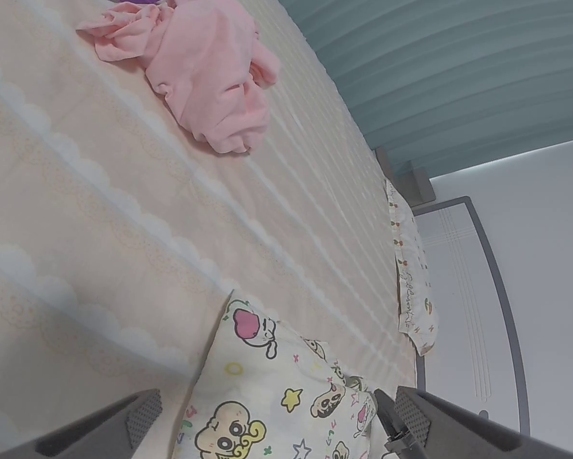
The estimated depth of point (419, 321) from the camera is 76.8 cm.
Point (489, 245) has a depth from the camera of 110.3 cm.
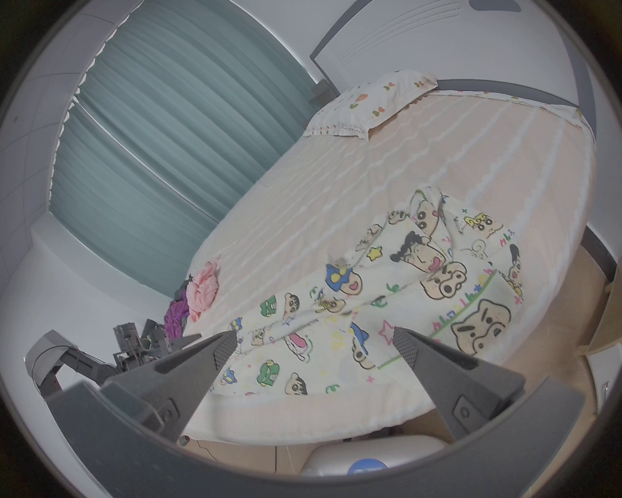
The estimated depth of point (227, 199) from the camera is 157.6 cm.
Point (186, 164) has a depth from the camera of 125.2 cm.
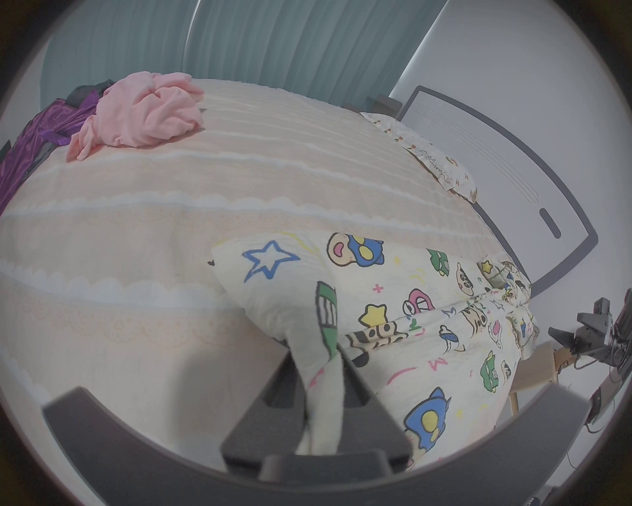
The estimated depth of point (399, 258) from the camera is 14.8 cm.
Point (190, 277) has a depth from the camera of 8.4 cm.
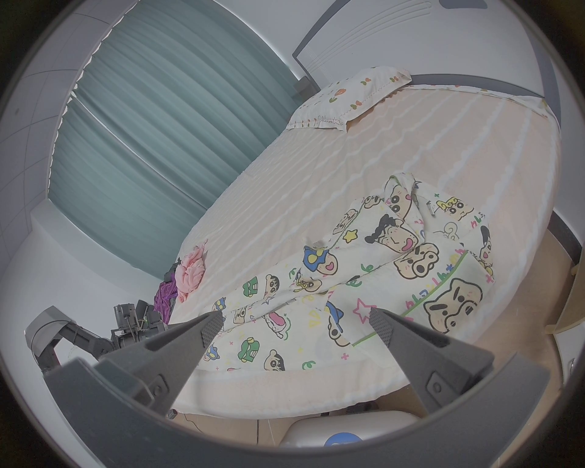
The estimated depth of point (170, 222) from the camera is 163.9 cm.
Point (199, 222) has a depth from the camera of 140.0 cm.
